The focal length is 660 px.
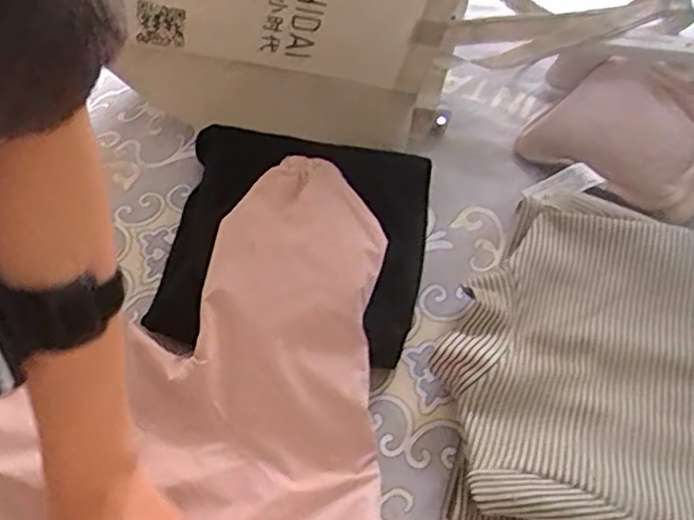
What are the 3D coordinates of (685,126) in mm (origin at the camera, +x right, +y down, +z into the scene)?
(318, -125, 683)

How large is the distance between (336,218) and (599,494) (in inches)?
10.90

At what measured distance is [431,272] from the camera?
0.623 meters

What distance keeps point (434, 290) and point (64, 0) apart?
42.0cm

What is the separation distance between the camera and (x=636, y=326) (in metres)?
0.548

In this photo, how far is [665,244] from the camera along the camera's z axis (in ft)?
1.915

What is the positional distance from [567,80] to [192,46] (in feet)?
1.345

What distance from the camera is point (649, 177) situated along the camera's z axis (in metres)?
0.653

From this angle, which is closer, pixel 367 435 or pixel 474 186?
pixel 367 435

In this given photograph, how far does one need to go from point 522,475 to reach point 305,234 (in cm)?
23.1

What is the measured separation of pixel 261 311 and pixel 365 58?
31.6 cm

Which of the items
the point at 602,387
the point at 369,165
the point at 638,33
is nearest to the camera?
the point at 602,387

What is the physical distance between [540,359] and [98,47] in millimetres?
396

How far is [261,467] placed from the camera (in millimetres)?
465

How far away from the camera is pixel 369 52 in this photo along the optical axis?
2.221 ft

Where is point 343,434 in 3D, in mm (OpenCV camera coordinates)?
(-3, 128, 479)

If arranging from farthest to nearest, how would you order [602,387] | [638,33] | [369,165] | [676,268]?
[638,33] → [369,165] → [676,268] → [602,387]

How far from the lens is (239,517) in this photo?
0.443 metres

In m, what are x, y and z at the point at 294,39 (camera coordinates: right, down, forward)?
(-0.054, -0.216, 0.663)

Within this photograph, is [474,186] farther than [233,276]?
Yes

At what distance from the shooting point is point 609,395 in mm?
502

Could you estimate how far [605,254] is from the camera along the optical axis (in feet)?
1.925
